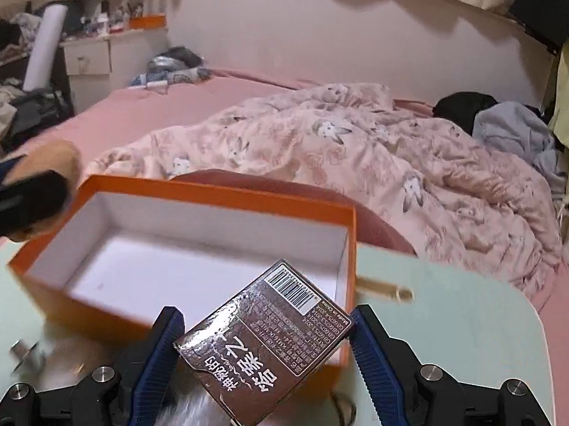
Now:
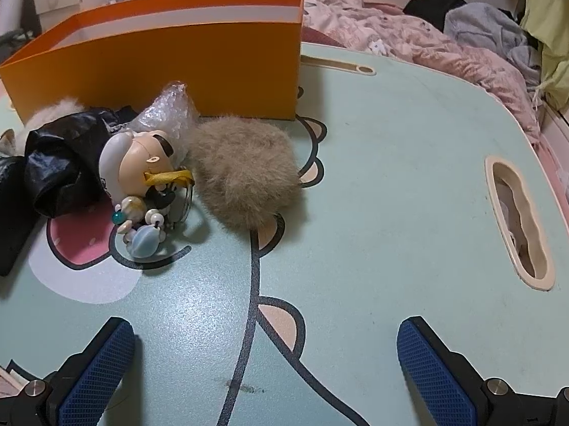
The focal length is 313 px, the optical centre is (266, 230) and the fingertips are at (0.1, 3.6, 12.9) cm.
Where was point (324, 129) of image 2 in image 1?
[353, 412]
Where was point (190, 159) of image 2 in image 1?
out of view
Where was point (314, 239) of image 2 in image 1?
out of view
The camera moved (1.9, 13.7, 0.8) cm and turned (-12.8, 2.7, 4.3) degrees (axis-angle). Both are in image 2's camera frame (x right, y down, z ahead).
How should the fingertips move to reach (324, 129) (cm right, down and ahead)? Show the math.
Match in image 1: (353, 412)
Lens distortion: too large to triangulate
Estimated depth ≈ 19.0 cm
Right of the camera ≈ 3.7 cm
Down from the camera ≈ -6.4 cm
Offset = (right, down, depth) - fingertips = (3.7, -6.4, 19.0) - (0.1, 3.6, 12.9) = (3.6, -10.0, 6.1) cm
Is that point where the fingertips would close? no
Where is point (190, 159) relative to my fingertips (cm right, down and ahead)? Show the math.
Match in image 1: out of view, so can't triangulate
Estimated depth ≈ 13.6 cm
Right of the camera ≈ -3.4 cm
Down from the camera ≈ -3.2 cm
Offset = (right, down, depth) - fingertips = (-3.4, -3.2, 13.6) - (0.1, 3.6, 12.9) = (-3.5, -6.8, 0.7) cm
Is that point where the fingertips would close? no
